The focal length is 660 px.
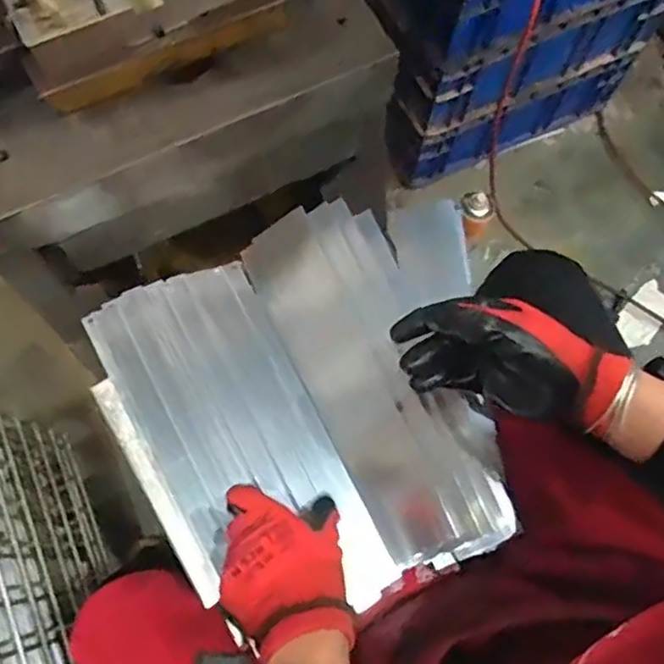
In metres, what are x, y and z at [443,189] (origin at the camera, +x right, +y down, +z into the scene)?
(0.233, -0.298, 1.374)

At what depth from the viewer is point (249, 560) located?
44.8cm

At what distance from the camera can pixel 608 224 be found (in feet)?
4.445

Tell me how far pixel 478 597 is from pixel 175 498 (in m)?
0.266

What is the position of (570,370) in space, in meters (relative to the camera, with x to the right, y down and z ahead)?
(0.159, 0.026, 0.437)

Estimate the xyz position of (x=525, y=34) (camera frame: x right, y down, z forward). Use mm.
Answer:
(274, -421, 930)

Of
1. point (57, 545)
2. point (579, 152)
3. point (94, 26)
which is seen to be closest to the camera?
point (94, 26)

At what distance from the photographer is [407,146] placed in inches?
47.89

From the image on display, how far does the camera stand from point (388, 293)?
2.042ft

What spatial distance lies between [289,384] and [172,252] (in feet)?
1.859

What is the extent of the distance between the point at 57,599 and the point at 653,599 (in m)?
0.637

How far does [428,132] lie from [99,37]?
742 mm

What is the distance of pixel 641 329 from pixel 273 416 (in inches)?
35.09

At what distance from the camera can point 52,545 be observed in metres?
0.801

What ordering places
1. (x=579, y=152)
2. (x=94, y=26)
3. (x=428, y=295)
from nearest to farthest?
(x=94, y=26) → (x=428, y=295) → (x=579, y=152)

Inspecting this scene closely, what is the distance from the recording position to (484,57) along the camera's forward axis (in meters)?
0.997

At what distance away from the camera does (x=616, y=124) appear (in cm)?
137.7

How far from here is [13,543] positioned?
72.9 centimetres

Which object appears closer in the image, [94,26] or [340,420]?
[94,26]

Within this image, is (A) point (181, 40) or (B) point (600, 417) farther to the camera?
(A) point (181, 40)

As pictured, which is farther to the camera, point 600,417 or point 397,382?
point 397,382

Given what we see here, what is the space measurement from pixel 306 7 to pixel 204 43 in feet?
0.331

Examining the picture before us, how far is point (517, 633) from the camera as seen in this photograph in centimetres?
41.2
